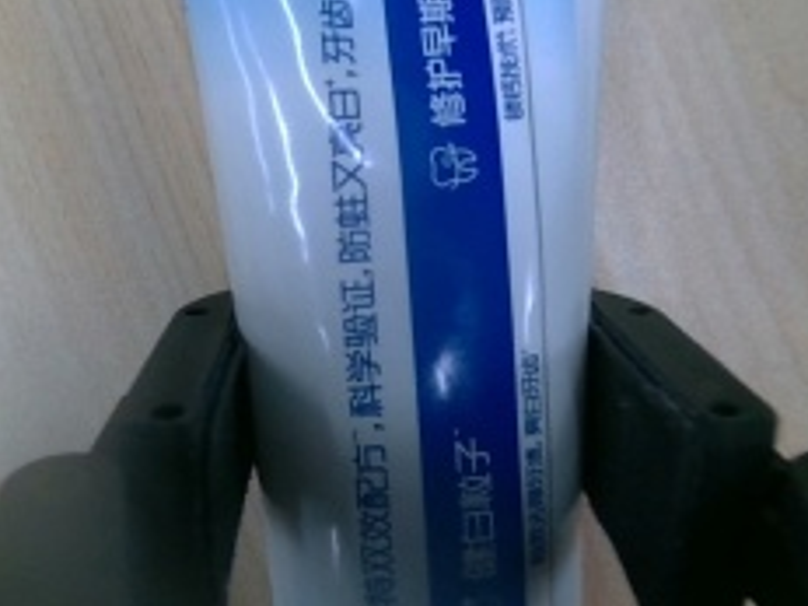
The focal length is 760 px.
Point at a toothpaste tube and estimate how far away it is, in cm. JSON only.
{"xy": [407, 288], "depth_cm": 6.9}
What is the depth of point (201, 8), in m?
0.071
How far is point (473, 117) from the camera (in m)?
0.067
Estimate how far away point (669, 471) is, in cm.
6.8
